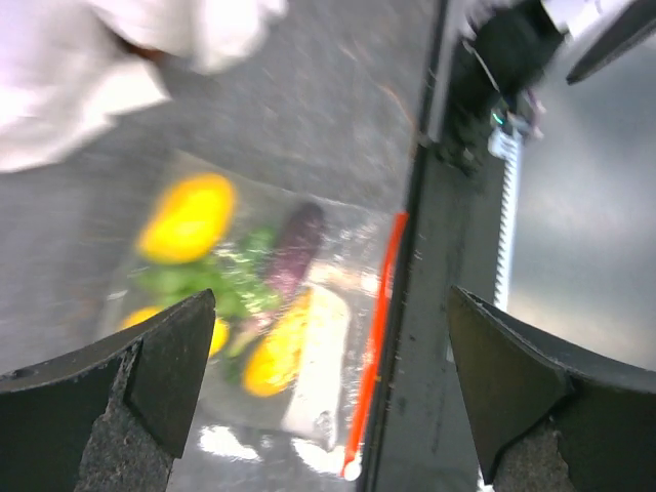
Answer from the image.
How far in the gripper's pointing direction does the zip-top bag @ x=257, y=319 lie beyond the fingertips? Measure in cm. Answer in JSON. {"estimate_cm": 10.3}
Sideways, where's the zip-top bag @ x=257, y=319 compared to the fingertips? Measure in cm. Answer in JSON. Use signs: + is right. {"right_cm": -6.8}
